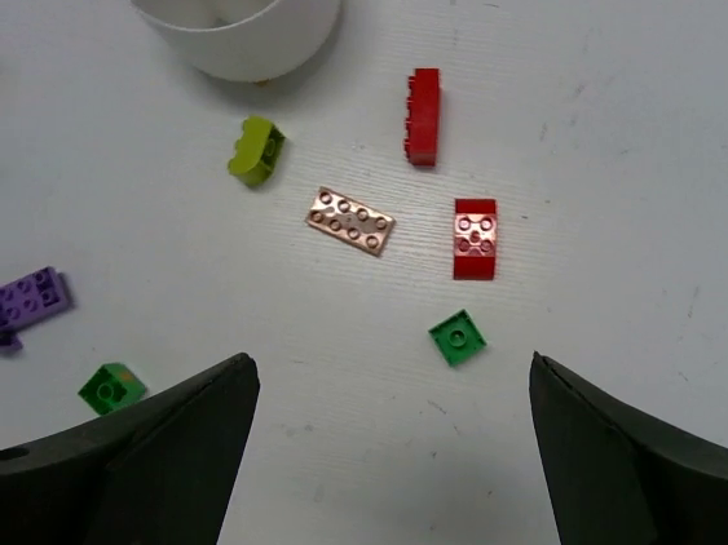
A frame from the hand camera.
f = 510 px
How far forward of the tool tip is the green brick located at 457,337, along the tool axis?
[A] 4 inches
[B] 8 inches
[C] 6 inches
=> C
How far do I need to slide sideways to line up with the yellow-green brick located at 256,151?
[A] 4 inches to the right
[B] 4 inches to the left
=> B
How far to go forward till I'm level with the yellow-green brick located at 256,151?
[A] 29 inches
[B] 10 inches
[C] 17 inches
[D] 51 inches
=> B
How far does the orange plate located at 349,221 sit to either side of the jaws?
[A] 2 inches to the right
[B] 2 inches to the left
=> B
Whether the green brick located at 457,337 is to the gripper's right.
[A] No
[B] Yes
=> B
